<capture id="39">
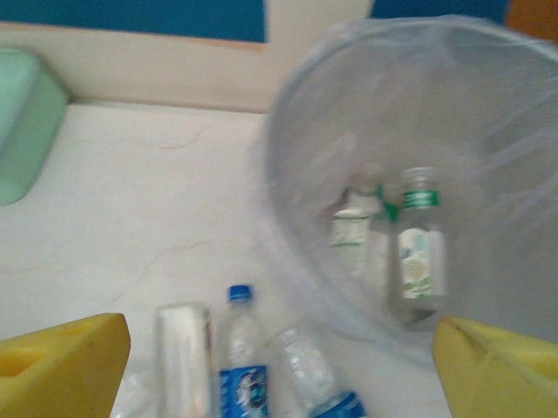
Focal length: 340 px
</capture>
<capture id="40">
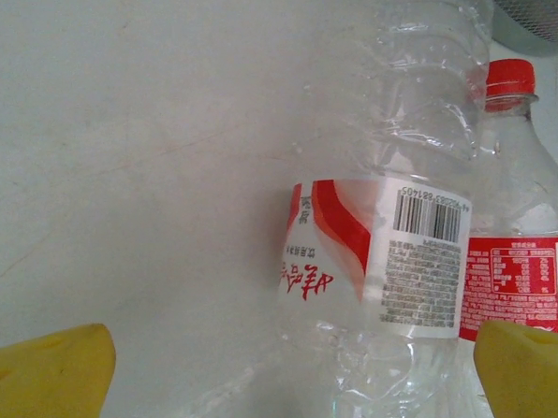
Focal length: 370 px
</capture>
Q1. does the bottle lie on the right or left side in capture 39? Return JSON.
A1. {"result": "right"}

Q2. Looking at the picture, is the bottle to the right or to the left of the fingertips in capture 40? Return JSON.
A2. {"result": "right"}

